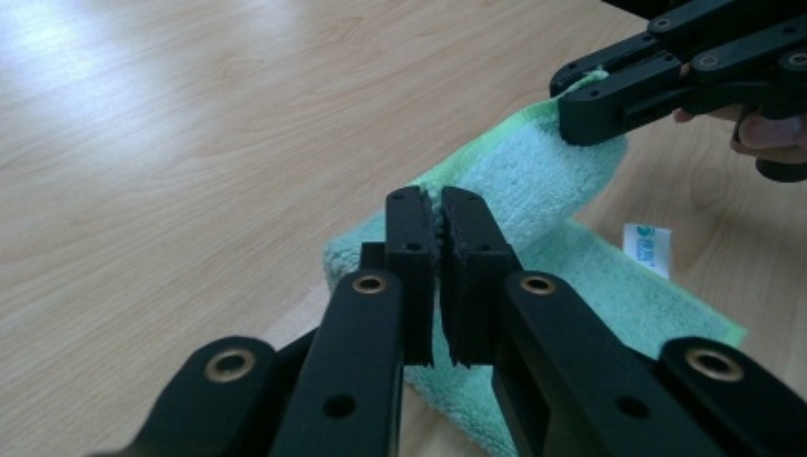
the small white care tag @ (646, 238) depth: 215 millimetres
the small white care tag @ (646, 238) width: 25 millimetres
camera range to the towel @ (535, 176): 136 millimetres
